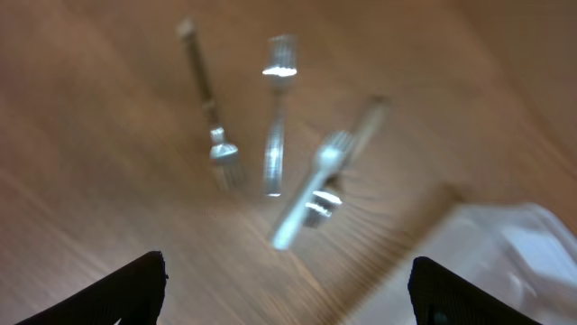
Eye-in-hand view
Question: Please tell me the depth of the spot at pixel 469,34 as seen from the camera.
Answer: That's 391 mm.

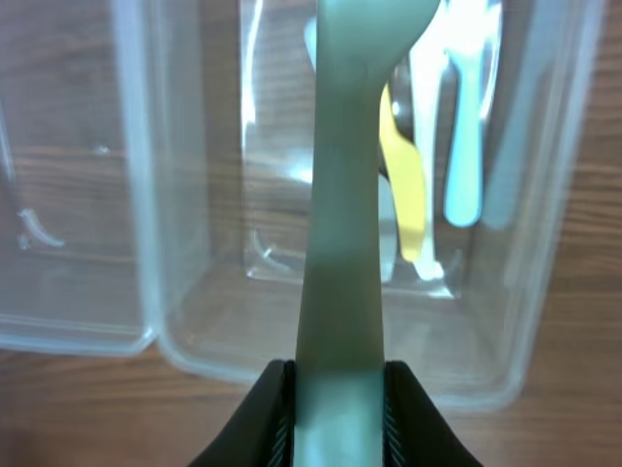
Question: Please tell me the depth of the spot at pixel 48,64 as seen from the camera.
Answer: That's 300 mm.

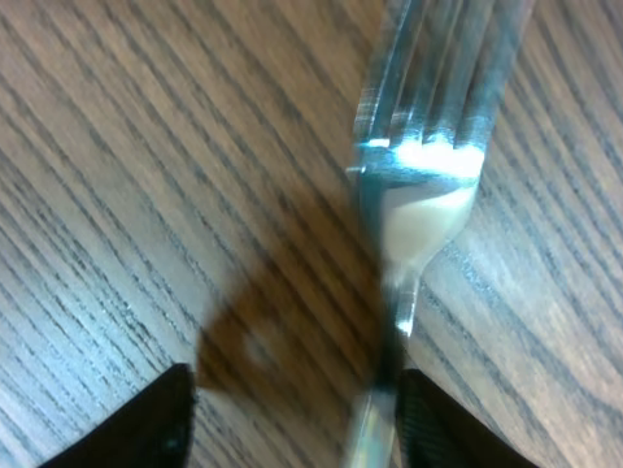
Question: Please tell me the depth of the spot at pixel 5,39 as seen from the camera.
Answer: That's 85 mm.

